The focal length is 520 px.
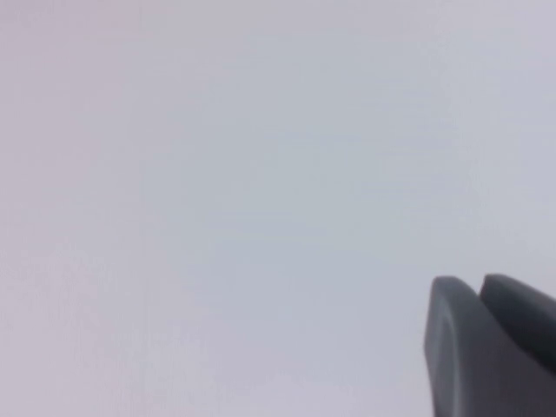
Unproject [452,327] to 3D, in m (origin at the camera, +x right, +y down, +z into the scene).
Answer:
(0.037, 0.023, 0.108)

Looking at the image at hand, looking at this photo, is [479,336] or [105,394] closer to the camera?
[479,336]

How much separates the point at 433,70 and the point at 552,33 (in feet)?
0.403

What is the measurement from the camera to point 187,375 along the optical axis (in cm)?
62.2

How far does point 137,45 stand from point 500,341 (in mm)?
599

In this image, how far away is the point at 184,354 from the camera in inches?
24.48

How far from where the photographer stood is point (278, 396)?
60.5cm

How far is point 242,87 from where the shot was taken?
59.4 cm

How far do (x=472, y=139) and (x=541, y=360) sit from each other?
51.8 cm

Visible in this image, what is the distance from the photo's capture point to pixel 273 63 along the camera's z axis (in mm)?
588

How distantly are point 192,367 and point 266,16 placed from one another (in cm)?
41.3

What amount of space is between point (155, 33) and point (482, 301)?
0.579m

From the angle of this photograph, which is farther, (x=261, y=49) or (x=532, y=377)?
(x=261, y=49)

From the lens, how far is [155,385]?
629 millimetres

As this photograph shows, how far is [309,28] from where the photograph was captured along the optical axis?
1.905ft

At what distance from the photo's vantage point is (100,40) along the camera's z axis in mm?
616

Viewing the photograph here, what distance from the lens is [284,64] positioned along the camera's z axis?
58.6 centimetres

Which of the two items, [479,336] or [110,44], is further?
[110,44]

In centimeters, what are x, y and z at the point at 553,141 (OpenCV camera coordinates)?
(29.3, -7.6, 54.6)

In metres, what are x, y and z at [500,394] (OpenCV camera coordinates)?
(0.030, 0.024, 0.069)

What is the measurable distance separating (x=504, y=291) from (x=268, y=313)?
50.9cm
